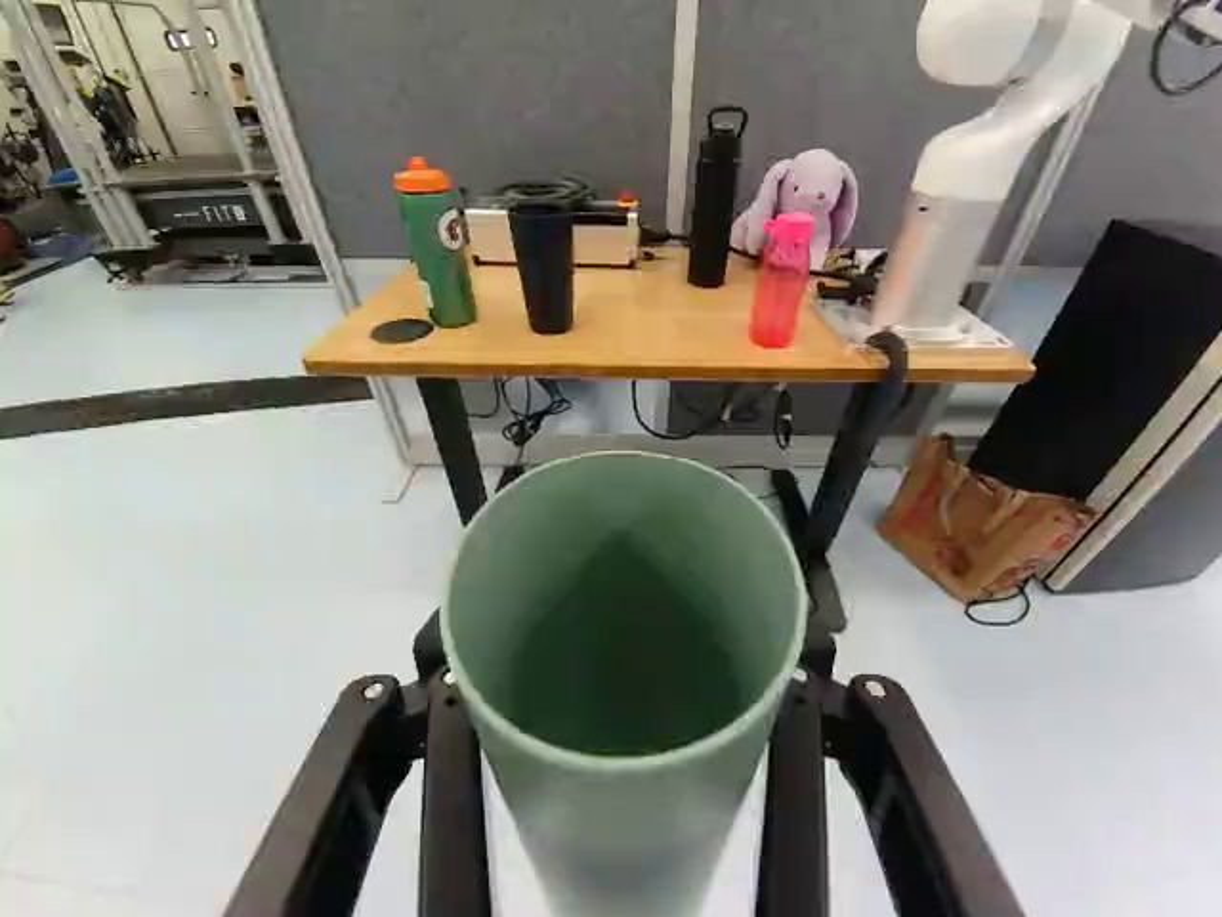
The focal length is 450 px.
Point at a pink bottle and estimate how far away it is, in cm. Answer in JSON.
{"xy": [779, 285], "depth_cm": 63.2}
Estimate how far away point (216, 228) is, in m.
2.723
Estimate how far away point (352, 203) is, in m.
1.078
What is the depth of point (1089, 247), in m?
1.133
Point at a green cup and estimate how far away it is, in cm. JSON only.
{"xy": [634, 812], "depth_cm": 8.0}
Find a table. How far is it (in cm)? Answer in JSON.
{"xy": [631, 346], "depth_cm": 68.6}
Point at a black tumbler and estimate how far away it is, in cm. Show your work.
Position in the image: (547, 266)
Edge pixels: (518, 270), (573, 267)
Apparent size = √((573 - 518)² + (270 - 267)²) = 55 px
Physical size ≈ 8.0 cm
Distance from the camera = focal length × physical size / apparent size = 450 × 8.0 / 55 = 65.5 cm
